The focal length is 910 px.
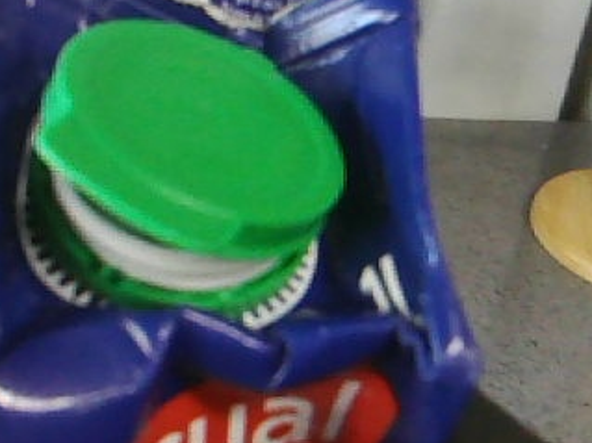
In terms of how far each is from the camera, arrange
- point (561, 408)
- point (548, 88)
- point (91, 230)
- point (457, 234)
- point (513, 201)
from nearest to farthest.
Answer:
point (91, 230) → point (561, 408) → point (457, 234) → point (513, 201) → point (548, 88)

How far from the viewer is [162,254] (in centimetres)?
7.4

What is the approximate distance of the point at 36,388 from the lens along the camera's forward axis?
0.068m

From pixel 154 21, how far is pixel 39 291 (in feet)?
0.094

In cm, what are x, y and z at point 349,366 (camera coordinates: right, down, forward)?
(0.5, 1.3, 8.4)

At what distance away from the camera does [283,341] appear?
77 mm

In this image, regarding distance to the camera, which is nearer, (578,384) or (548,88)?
(578,384)

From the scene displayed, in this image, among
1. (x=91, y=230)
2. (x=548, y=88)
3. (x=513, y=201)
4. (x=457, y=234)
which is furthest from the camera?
(x=548, y=88)

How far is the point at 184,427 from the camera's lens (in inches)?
3.17

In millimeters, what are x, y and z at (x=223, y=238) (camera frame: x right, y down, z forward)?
(-6, 1, 72)

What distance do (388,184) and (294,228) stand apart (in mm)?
14

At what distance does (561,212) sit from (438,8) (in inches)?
6.39

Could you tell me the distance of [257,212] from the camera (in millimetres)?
73

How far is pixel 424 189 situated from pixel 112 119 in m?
0.029

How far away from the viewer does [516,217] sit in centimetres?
55.5

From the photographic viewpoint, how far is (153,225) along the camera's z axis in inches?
2.80

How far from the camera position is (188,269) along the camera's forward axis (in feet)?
0.247

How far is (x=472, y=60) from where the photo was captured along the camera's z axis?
2.069 ft

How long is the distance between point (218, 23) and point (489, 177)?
0.511 metres

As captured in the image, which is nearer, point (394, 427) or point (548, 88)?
point (394, 427)

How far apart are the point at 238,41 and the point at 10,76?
0.028 m

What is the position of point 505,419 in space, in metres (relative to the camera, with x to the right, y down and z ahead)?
(0.020, 0.019, 0.092)

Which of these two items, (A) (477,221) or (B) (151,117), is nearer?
(B) (151,117)
